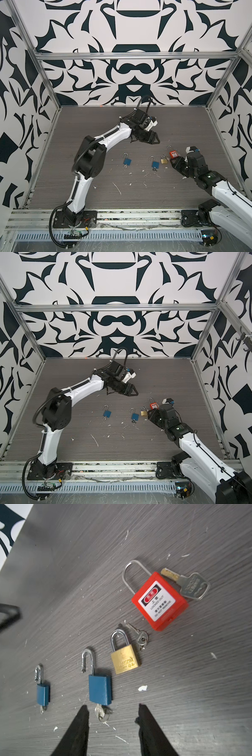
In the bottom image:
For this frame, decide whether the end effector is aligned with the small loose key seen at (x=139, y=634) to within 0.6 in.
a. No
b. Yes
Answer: a. No
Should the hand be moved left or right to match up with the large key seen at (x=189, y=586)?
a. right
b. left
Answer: a. right
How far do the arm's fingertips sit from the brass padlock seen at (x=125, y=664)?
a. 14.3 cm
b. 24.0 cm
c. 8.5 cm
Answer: c. 8.5 cm
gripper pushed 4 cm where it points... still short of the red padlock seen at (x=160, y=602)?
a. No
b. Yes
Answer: b. Yes
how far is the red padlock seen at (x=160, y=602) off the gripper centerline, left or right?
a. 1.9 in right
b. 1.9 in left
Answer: a. 1.9 in right
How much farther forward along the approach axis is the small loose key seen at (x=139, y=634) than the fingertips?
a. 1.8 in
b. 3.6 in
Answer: b. 3.6 in
